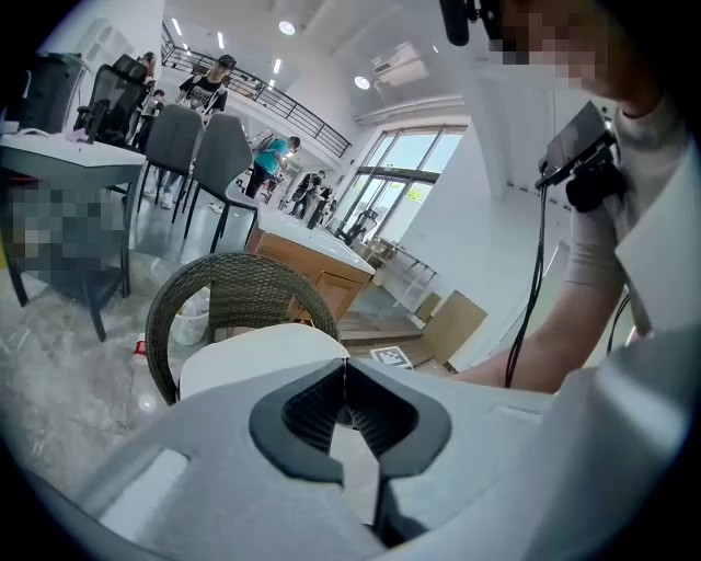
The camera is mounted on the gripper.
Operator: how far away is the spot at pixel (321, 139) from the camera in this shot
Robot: 512.5 centimeters
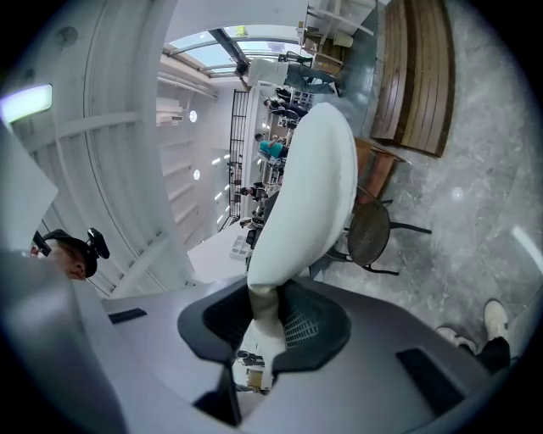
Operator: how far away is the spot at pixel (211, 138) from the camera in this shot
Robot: 607.5 centimeters
